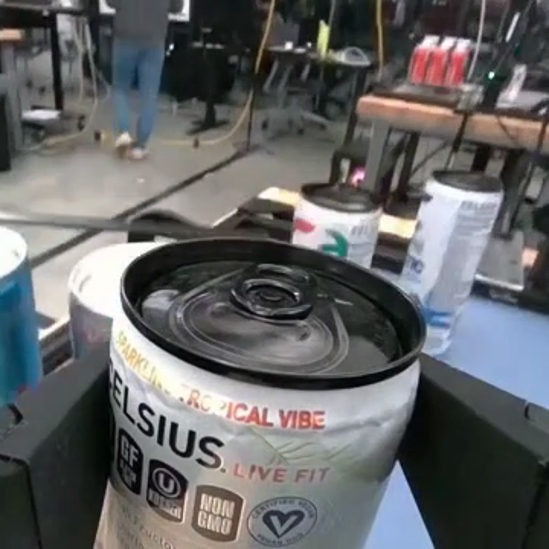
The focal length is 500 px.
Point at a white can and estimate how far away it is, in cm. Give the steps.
Position in the image: (464, 192)
Endpoints: (409, 247), (477, 270)
Span in the image = sqrt((477 - 409)^2 + (270 - 247)^2) = 72 px
True span ≈ 5.5 cm
Depth = focal length * true span / span in the image = 500 * 5.5 / 72 = 38.2 cm
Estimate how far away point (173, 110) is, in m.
4.416
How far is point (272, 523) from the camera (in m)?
0.074
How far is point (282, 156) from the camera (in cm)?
363.7
